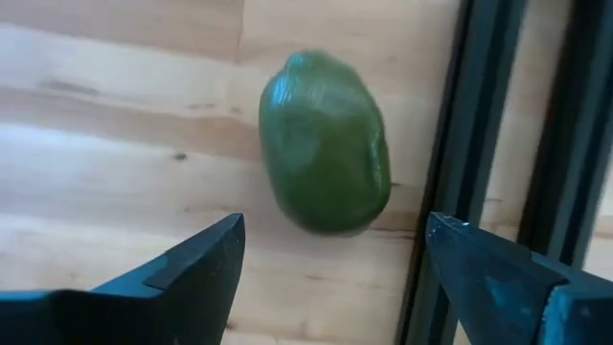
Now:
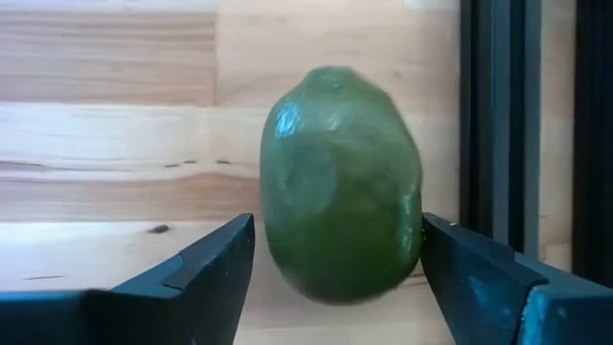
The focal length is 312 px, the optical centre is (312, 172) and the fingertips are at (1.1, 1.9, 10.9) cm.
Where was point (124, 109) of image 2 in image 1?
[162, 56]
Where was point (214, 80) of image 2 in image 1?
[238, 41]
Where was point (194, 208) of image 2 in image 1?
[209, 144]
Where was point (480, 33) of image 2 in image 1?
[469, 29]
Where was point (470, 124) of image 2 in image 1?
[448, 108]
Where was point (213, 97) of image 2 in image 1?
[236, 55]
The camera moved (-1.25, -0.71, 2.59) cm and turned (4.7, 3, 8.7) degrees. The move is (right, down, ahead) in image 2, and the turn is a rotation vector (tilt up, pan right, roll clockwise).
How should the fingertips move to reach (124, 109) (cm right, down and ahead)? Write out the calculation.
Match in image 1: (162, 56)
Lens distortion: small
Corrected for the turn = (162, 56) rotated by (-4.7, -3, -8.7) degrees = (131, 106)
Disparity in x = 131 - 124 = 7 px, too small to triangulate
Depth by eye: about 11.6 cm
Right of the camera = (x - centre x) * depth / focal length = (124 - 312) * 11.6 / 312 = -7.0 cm
Down from the camera = (y - centre y) * depth / focal length = (109 - 172) * 11.6 / 312 = -2.3 cm
From the fingertips = (right, down, depth) - fingertips = (-7.0, -2.3, 11.6) - (1.1, 1.9, 10.9) = (-8.1, -4.2, 0.7) cm
Between the fingers? no
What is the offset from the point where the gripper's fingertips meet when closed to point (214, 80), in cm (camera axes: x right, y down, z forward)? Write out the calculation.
Match in image 1: (238, 41)
Lens distortion: small
Corrected for the turn = (238, 41) rotated by (-4.7, -3, -8.7) degrees = (206, 82)
Disparity in x = 206 - 214 = -8 px, too small to triangulate
Depth by eye: about 12.0 cm
Right of the camera = (x - centre x) * depth / focal length = (214 - 312) * 12.0 / 312 = -3.8 cm
Down from the camera = (y - centre y) * depth / focal length = (80 - 172) * 12.0 / 312 = -3.5 cm
From the fingertips = (right, down, depth) - fingertips = (-3.8, -3.5, 12.0) - (1.1, 1.9, 10.9) = (-4.9, -5.4, 1.1) cm
Between the fingers? no
